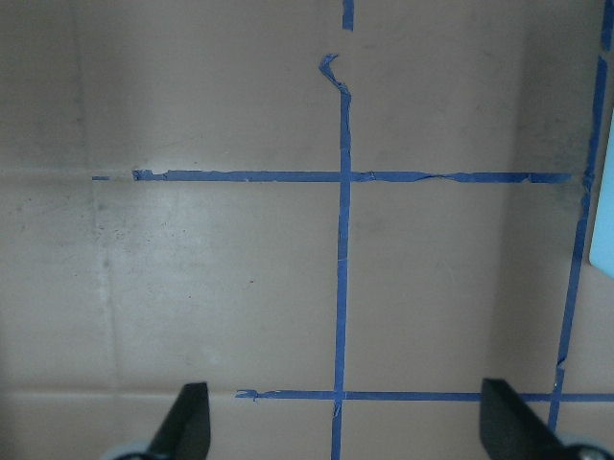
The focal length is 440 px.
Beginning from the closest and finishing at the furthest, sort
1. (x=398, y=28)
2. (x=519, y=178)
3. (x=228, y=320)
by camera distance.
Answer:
(x=398, y=28) → (x=519, y=178) → (x=228, y=320)

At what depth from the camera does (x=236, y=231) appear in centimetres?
45.2

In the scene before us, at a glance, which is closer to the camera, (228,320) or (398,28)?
(398,28)

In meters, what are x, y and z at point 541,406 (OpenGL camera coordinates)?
(0.255, -0.201, -0.492)

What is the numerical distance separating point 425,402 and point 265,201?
0.934 ft

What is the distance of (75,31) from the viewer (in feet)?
1.35

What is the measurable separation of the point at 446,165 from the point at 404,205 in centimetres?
5.6

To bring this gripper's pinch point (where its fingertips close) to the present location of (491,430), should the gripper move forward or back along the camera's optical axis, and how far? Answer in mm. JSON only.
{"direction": "back", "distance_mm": 23}

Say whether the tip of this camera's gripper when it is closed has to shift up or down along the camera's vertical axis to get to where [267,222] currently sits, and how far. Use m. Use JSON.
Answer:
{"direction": "up", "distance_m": 0.064}

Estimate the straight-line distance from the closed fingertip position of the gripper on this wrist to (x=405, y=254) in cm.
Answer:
30.8

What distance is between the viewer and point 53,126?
431 mm

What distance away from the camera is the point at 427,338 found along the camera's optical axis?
47.5cm

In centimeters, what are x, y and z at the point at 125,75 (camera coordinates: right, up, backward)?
(-17.8, 14.4, -42.0)

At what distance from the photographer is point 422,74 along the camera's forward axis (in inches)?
16.37

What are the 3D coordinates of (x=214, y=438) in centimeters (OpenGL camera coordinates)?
(-11.3, -24.2, -50.7)

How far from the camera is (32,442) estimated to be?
0.51 metres

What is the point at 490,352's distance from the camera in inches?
18.78

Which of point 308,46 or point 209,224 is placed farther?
point 209,224

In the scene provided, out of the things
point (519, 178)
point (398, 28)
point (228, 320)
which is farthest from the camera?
point (228, 320)

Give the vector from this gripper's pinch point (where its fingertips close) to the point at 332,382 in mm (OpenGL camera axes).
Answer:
(11, -112, -329)

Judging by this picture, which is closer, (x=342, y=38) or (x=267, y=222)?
(x=342, y=38)

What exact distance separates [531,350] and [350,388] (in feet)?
0.66

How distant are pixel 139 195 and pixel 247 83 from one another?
15.5cm

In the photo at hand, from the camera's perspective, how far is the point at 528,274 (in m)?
0.46

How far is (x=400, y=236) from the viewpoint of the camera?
0.45 meters

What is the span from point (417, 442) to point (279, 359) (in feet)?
0.61

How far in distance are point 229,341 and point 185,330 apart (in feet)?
0.16
